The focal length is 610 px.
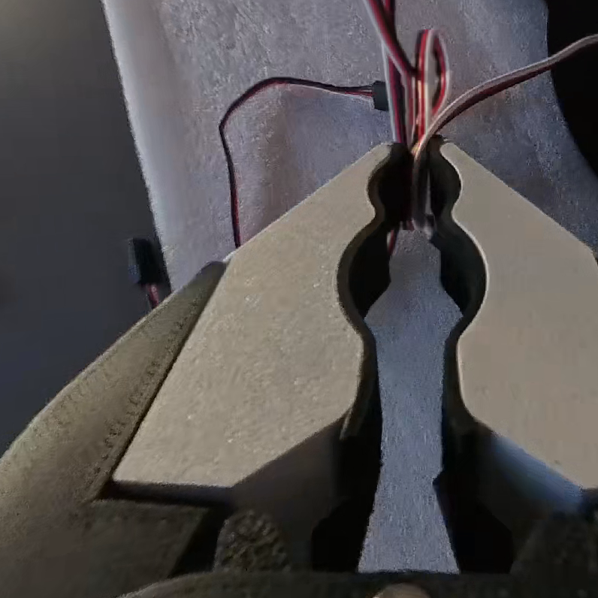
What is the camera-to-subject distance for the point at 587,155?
0.458 feet

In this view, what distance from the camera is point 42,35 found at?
230 mm

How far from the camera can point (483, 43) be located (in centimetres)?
16.3

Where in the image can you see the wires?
(402, 86)

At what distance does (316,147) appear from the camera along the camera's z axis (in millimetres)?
177

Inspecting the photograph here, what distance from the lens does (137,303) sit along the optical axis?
0.191 meters
